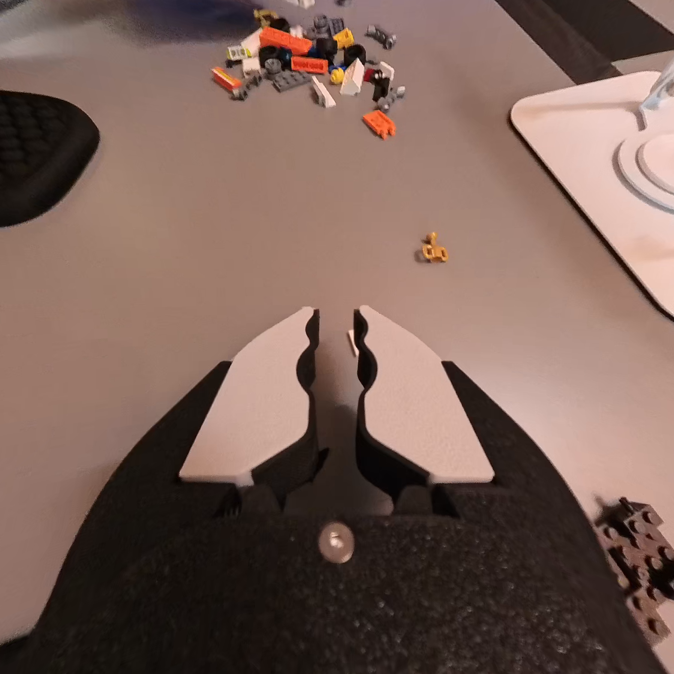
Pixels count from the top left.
Query: I need to know which of the spot at pixel (194,264) and the spot at pixel (439,363) is farther from the camera.
Result: I think the spot at pixel (194,264).
Query: Figure out the depth difference between the spot at pixel (648,111) and the closer spot at pixel (392,445)
I need it in cm. Round it.
Result: Looks like 17 centimetres.
Query: Which is the far one, the spot at pixel (22,73) or the spot at pixel (154,199)?
Result: It's the spot at pixel (22,73).
Query: how far away is the spot at pixel (373,423) from the camera in this shot
I need it in cm. Round it.
Result: Roughly 8 centimetres from the viewpoint.
Query: If you stretched a string from the spot at pixel (439,363) straight to the spot at pixel (22,73), how long would it be? I need it in cm. Round it.
Result: Just about 46 centimetres.
Query: what is distance between the spot at pixel (648,111) and the spot at pixel (373,423)
I need it in cm. Round it.
Result: Looks like 36 centimetres.
